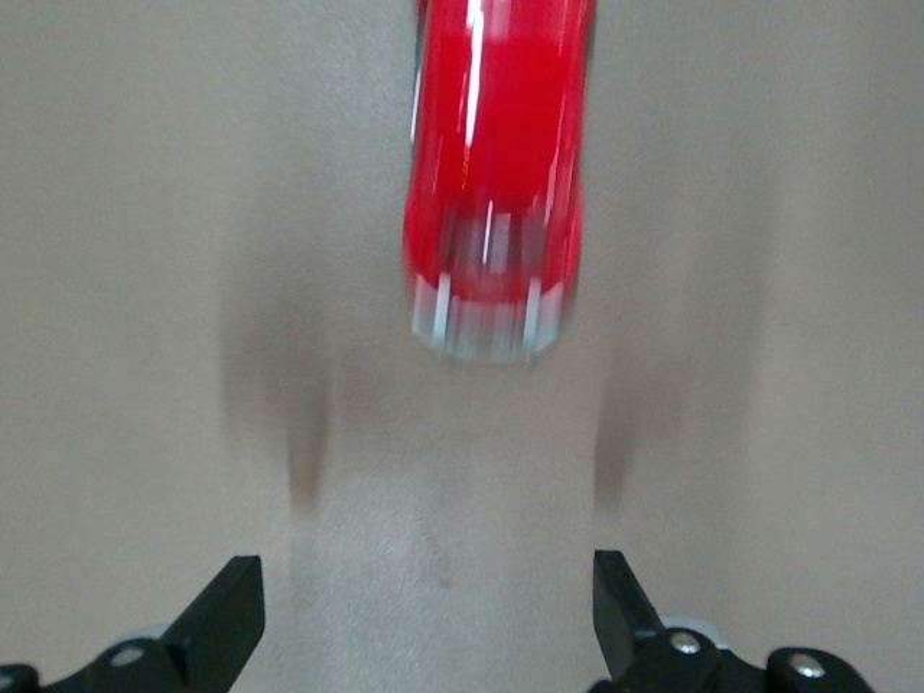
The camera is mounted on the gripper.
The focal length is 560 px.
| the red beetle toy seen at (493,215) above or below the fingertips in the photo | Above. |
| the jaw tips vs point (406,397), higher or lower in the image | Lower. |
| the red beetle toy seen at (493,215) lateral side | Right. |
